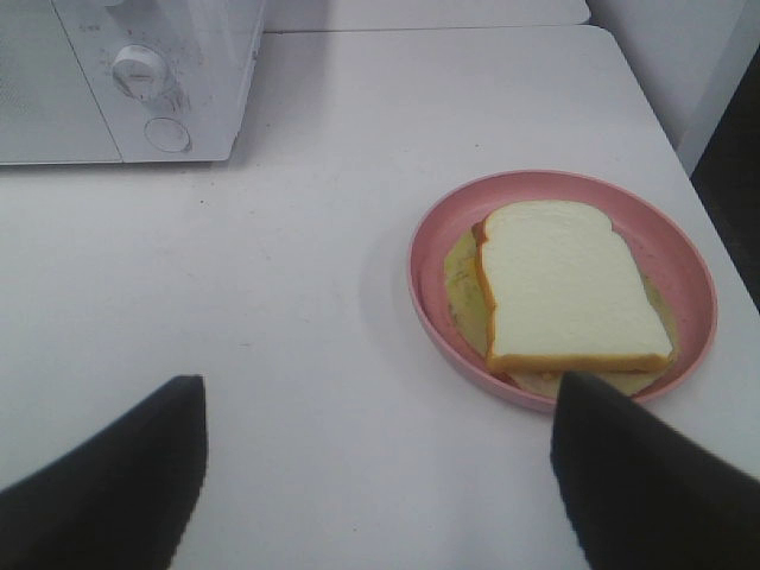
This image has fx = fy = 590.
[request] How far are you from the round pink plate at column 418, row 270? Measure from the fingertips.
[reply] Roughly 32.0 centimeters.
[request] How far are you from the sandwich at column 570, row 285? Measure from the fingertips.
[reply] Roughly 29.4 centimeters.
